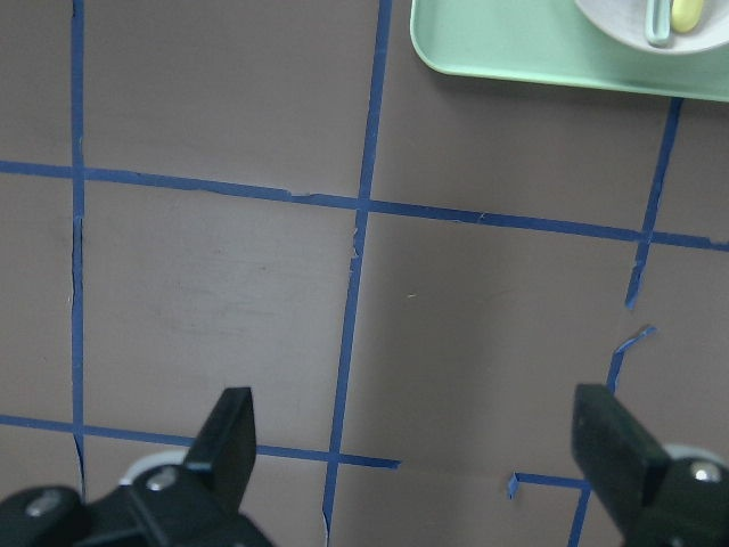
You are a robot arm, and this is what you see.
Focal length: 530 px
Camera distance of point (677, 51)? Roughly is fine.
39 centimetres.

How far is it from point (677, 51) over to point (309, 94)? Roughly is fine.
28 centimetres.

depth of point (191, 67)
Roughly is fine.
42 centimetres.

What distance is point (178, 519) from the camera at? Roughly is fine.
9 centimetres.

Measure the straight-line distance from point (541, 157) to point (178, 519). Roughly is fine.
41 centimetres.

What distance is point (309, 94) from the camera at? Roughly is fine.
43 centimetres.

